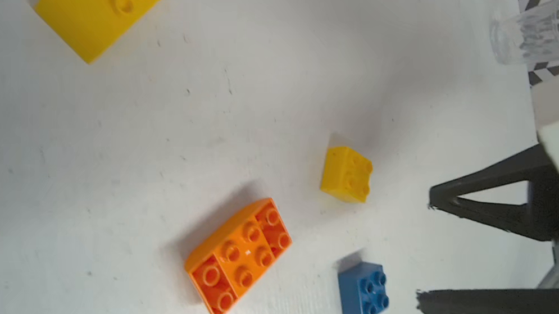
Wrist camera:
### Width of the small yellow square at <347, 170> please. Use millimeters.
Looks like 35 mm.

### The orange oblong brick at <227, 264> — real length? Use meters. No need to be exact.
Around 0.06 m, longest side.

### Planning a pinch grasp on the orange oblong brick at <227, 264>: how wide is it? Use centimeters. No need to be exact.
Something like 4 cm.

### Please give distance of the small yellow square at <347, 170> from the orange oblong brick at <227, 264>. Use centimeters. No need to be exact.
Looks like 11 cm.

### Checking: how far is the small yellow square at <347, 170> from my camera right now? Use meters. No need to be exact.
It's about 0.28 m away.

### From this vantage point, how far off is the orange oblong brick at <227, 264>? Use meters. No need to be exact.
Depth: 0.21 m.

